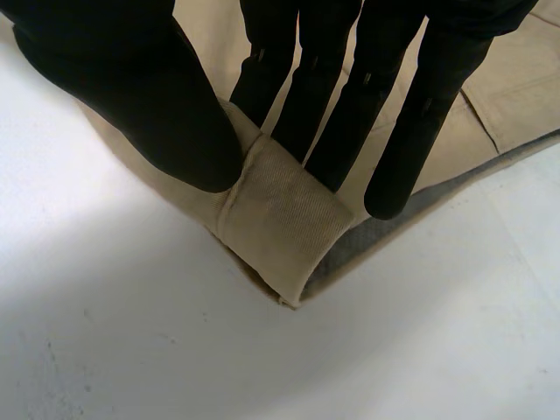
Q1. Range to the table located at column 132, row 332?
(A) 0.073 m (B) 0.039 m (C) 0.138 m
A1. C

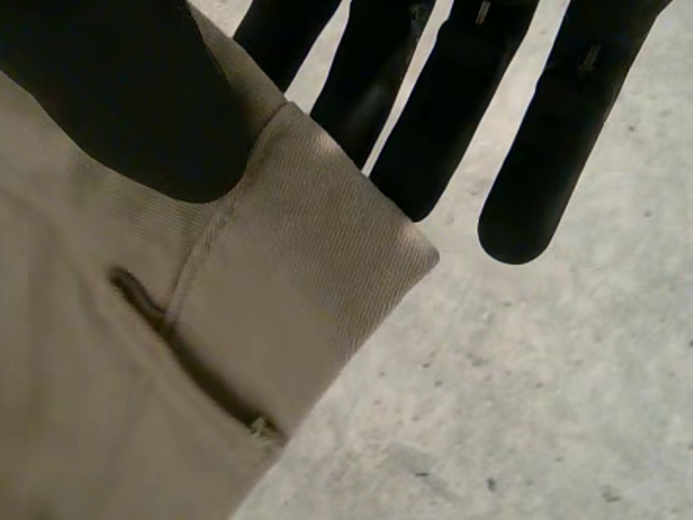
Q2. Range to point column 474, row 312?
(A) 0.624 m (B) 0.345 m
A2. A

